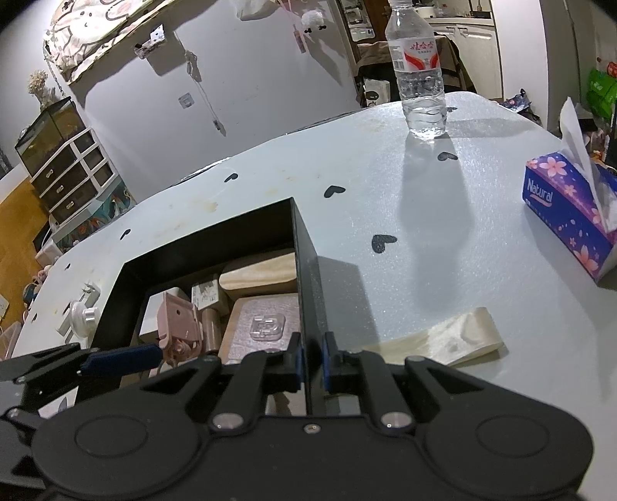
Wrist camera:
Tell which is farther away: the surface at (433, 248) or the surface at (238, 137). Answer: the surface at (238, 137)
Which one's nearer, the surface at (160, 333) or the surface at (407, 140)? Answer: the surface at (160, 333)
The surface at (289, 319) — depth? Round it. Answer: 21 cm
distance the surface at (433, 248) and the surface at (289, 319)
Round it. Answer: 14 cm
